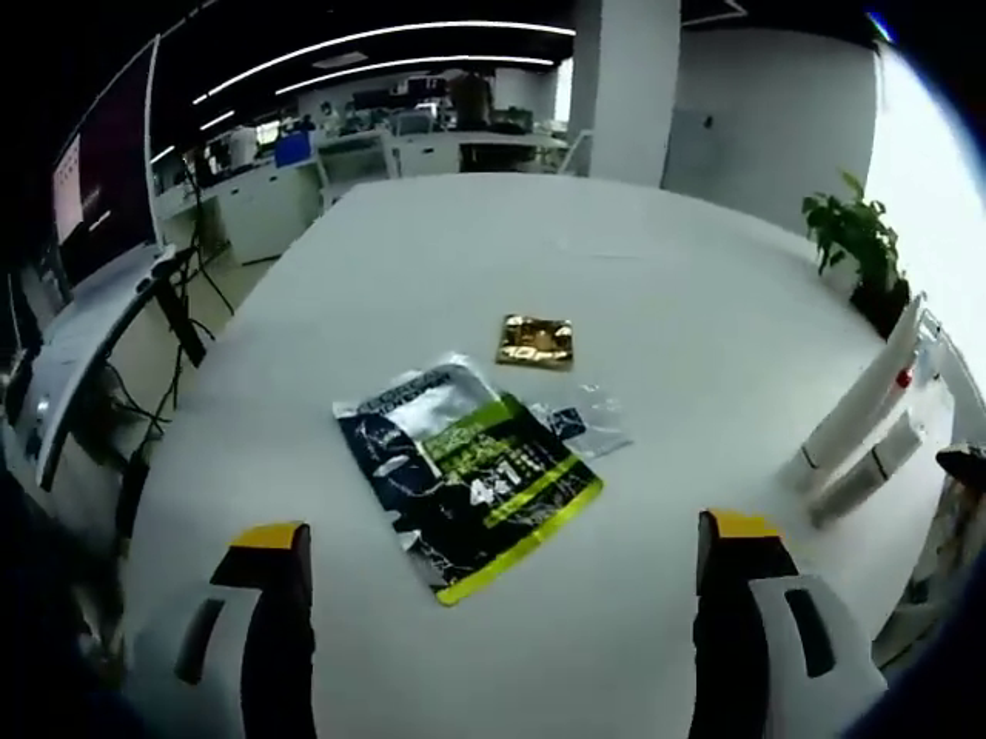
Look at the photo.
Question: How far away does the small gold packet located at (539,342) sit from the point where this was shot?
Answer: Approximately 0.287 meters

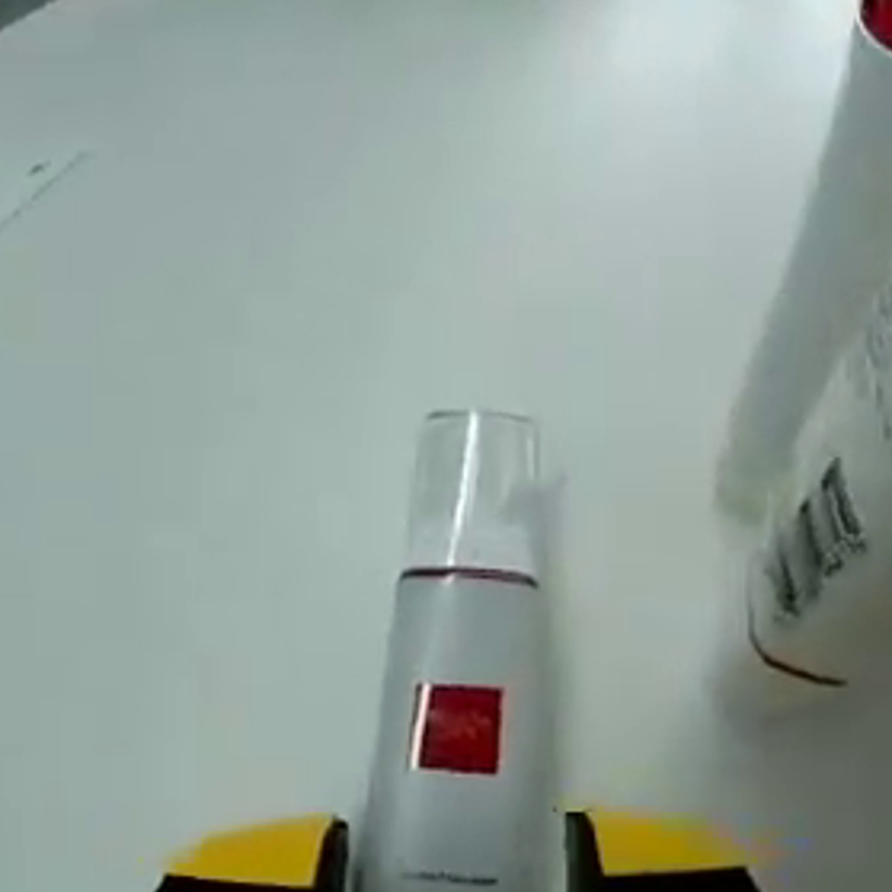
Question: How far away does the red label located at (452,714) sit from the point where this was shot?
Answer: Approximately 0.111 meters

